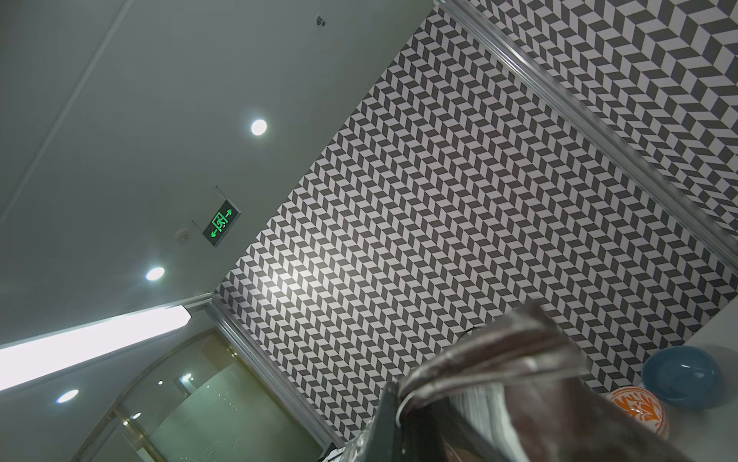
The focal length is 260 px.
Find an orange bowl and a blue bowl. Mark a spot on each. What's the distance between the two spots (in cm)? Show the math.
Orange bowl: at (639, 408), depth ≈ 48.4 cm
Blue bowl: at (682, 374), depth ≈ 48.6 cm
Difference across the image ≈ 10.5 cm
Depth difference = 48.6 − 48.4 = 0.2 cm
Distance = √(difference across the image² + depth difference²) = √(10.5² + 0.2²) = 10.5 cm
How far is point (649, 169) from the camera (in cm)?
55.0
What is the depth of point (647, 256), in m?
0.58
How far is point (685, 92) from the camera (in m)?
0.39
